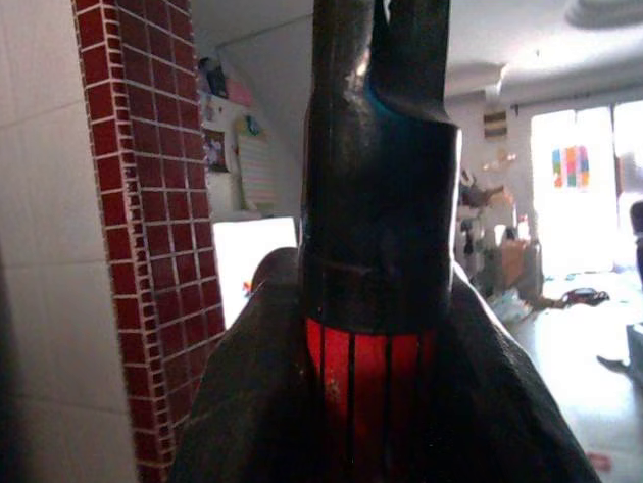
### What's the range from the camera to the point at (406, 290)?
[a] 5.7 cm
[b] 1.4 cm
[c] 2.9 cm
a

### What's the depth of the point at (185, 215) in this frame?
[a] 37.1 cm
[b] 65.2 cm
b

### Compute the depth of the point at (77, 178) in camera coordinates.
[a] 38.4 cm
[b] 59.8 cm
[c] 93.1 cm
b

### How much distance separates the camera from the point at (311, 303)?
[a] 6.0 cm
[b] 1.9 cm
[c] 3.4 cm
a

### If I drew a straight line from the point at (277, 254) to the point at (77, 178), how long would it be?
[a] 95.3 cm
[b] 222.3 cm
[c] 62.4 cm
[d] 145.5 cm
c

### Which lies at a shorter distance from the camera: the point at (277, 254) or the point at (165, 198)?
[a] the point at (165, 198)
[b] the point at (277, 254)
b

